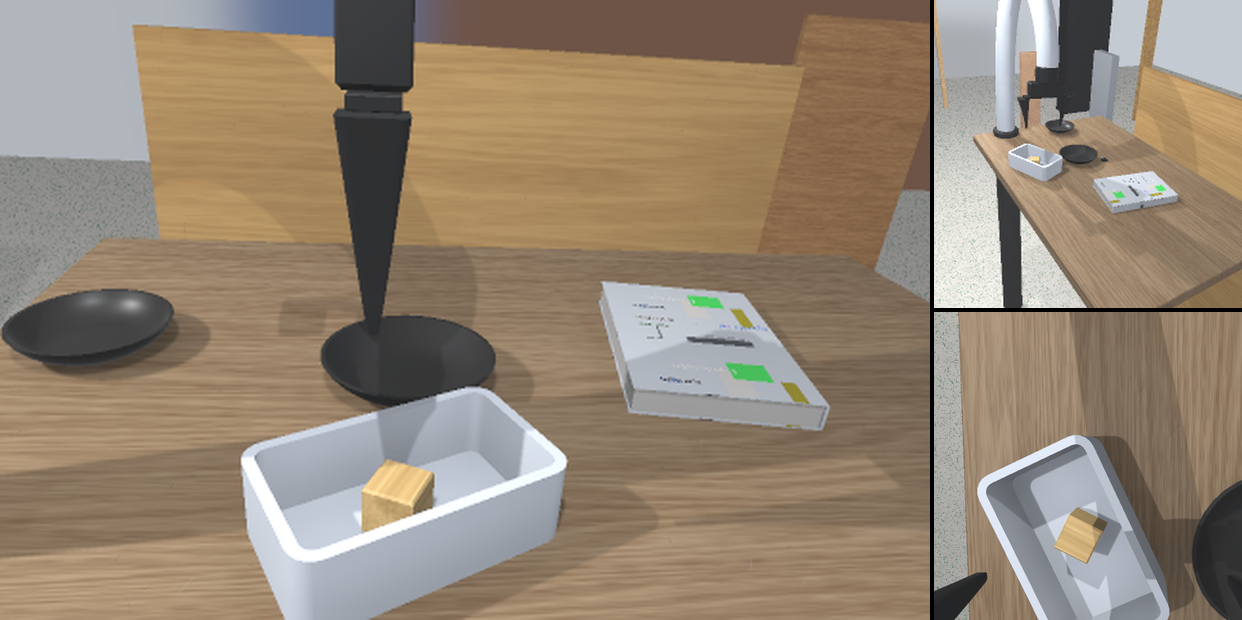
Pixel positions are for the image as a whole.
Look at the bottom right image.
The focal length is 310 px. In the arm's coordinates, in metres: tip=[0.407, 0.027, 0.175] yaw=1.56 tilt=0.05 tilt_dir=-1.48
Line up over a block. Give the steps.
Block: pixel (1080, 535)
Spot straight below the gripper: (1126, 514)
Gap right in the picture ≈ -0.032 m
Gap up in the picture ≈ -0.009 m
Picture right, in the arm's axes = (cos(yaw), sin(yaw)) = (cos(1.56), sin(1.56)) = (0.011, 1.000)
Picture up, in the arm's axes = (-sin(yaw), cos(yaw)) = (-1.000, 0.011)
Move = gap right × picture right + gap up × picture up = -0.032 × (0.011, 1.000) + (-0.009) × (-1.000, 0.011) = (0.009, -0.032) m
Target = tip + move = (0.407, 0.027) + (0.009, -0.032) = (0.416, -0.005) m
Length of the move = √(0.009² + (-0.032)²) = 0.033 m
Already lined up (within 0.02 m)? 0.033 ≥ 0.02, so no
